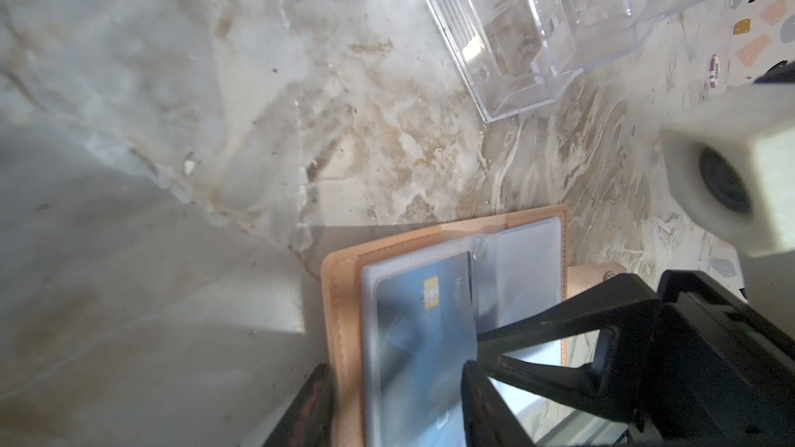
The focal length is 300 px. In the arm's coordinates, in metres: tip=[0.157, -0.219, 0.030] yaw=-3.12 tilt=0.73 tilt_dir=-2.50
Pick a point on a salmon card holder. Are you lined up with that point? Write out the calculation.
Salmon card holder: at (345, 284)
Where the gripper would land if lowered straight down: (382, 374)
Error right in the picture ≈ -0.010 m
Error up in the picture ≈ 0.029 m
Picture right, in the arm's axes = (cos(yaw), sin(yaw)) = (cos(-3.12), sin(-3.12)) = (-1.000, -0.022)
Picture up, in the arm's axes = (-sin(yaw), cos(yaw)) = (0.022, -1.000)
Move = error right × picture right + error up × picture up = -0.010 × (-1.000, -0.022) + 0.029 × (0.022, -1.000) = (0.011, -0.029) m
New position = tip + move = (0.157, -0.219) + (0.011, -0.029) = (0.168, -0.248) m
Length of the move = √(0.011² + (-0.029)²) = 0.031 m
Lined up (within 0.02 m)? 0.031 ≥ 0.02, so no
